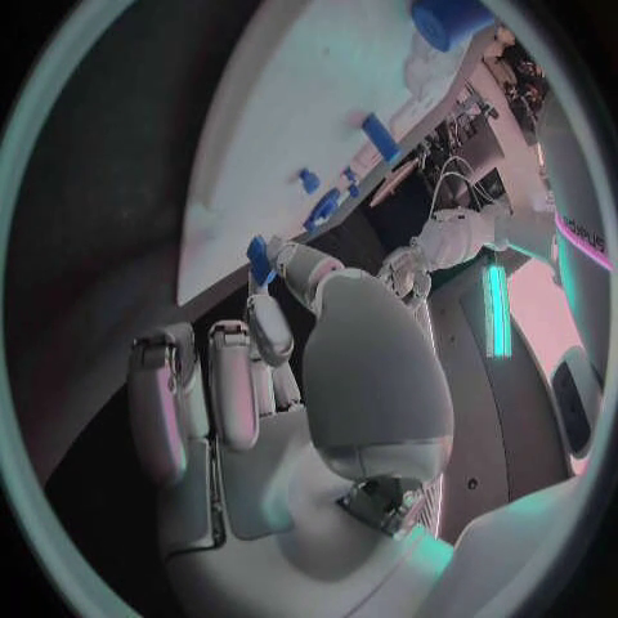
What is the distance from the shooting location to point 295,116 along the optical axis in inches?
2.63

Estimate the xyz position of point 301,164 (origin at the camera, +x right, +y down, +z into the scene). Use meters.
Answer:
(-0.001, -0.087, 0.113)

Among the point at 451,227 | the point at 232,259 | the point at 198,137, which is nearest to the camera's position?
the point at 198,137

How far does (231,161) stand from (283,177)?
0.057 metres

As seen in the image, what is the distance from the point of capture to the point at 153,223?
0.236ft

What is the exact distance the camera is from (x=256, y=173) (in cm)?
8.5

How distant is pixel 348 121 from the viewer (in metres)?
0.099

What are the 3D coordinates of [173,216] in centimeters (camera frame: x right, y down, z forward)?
(-7.8, -4.5, 8.2)

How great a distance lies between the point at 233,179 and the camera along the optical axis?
7.5 centimetres

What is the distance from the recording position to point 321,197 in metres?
0.246

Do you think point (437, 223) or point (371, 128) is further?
point (437, 223)

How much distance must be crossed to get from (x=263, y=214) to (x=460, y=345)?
243.7 cm

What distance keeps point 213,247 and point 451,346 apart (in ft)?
8.252

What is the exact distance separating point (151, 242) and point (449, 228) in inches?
17.41

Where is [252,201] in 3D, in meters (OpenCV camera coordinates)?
(-0.036, -0.062, 0.112)

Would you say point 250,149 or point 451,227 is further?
point 451,227

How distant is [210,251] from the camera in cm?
13.6

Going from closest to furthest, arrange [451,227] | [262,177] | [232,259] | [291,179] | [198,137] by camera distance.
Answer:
[198,137]
[262,177]
[291,179]
[232,259]
[451,227]

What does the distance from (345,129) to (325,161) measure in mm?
34

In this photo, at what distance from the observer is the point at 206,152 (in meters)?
0.061

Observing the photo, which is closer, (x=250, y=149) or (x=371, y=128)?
(x=250, y=149)

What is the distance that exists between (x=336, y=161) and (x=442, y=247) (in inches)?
10.70

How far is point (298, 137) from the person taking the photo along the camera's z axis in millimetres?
82
